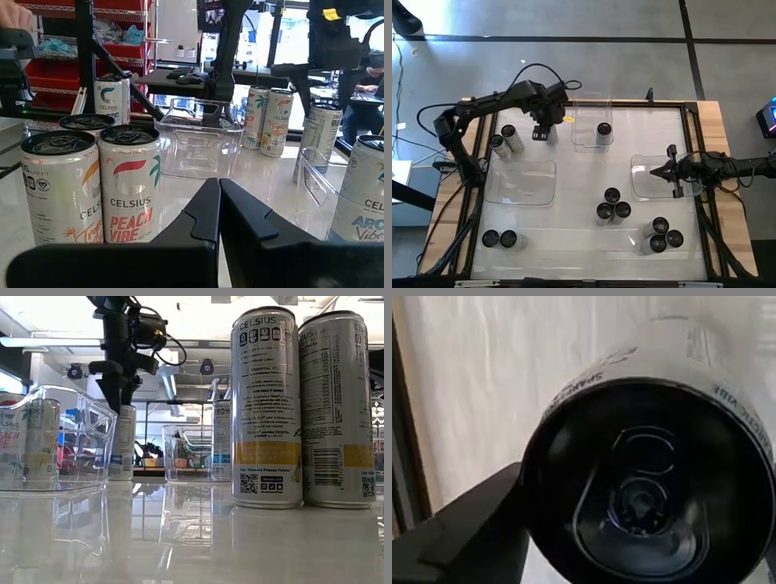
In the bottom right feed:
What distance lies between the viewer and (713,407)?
83mm

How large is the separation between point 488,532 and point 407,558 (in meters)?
0.015

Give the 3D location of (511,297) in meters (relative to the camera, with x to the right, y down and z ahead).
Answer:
(-0.041, -0.080, 0.241)

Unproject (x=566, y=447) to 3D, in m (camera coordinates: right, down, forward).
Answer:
(-0.004, 0.001, 0.093)

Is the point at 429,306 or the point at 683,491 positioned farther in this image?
the point at 429,306

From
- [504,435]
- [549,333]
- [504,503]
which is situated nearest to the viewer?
[504,503]

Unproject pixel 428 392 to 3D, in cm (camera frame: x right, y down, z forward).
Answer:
(-9.8, -3.0, 27.7)

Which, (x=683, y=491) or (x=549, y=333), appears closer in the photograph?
(x=683, y=491)

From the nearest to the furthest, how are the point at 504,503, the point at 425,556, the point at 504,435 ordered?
1. the point at 425,556
2. the point at 504,503
3. the point at 504,435

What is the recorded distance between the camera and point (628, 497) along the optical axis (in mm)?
94

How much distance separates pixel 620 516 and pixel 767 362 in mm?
164

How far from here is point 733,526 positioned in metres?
0.091

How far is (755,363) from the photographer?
22.3 cm

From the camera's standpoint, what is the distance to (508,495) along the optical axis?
0.086 meters

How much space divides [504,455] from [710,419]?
212 mm

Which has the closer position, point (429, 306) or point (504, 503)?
point (504, 503)

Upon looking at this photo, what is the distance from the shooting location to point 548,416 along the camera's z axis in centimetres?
9.1

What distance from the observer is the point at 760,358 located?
0.727ft

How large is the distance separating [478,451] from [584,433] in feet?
0.679

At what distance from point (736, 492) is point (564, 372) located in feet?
0.574

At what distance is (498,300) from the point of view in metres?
0.243

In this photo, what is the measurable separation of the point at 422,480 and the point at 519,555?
233mm

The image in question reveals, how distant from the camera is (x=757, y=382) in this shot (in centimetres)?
22.7
